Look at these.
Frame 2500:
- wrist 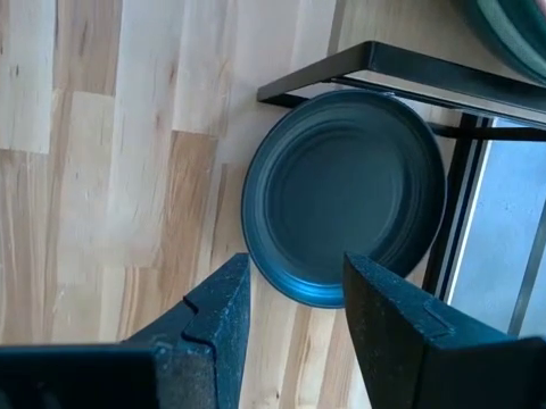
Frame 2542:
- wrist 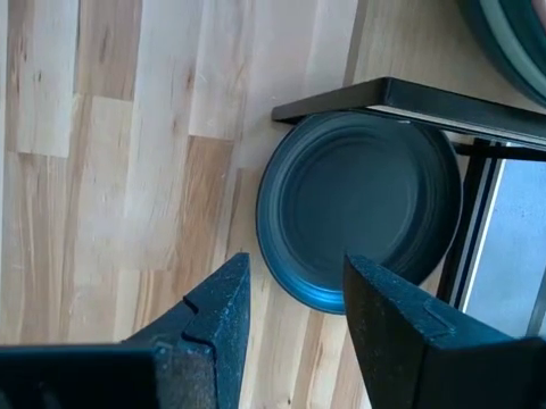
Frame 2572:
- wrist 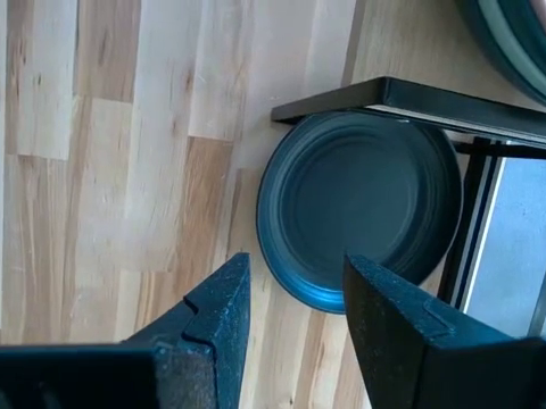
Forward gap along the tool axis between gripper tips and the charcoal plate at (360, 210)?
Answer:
Measured along the approach axis, the fingertips are short of the charcoal plate at (360, 210) by 22.9 cm.
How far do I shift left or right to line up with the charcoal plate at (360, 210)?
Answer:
Compared with the fingertips, the charcoal plate at (360, 210) sits off to the side by 7.8 cm right.
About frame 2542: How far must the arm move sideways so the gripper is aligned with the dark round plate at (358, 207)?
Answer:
The horizontal offset in the image from the tool tip to the dark round plate at (358, 207) is 7.7 cm right.
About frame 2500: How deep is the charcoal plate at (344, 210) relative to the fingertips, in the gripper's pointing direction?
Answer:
Ignoring sideways offset, the charcoal plate at (344, 210) is ahead of the fingertips along the approach axis by 23.1 cm.
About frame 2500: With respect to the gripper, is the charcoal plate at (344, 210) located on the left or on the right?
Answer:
With respect to the fingers, the charcoal plate at (344, 210) is located on the right.
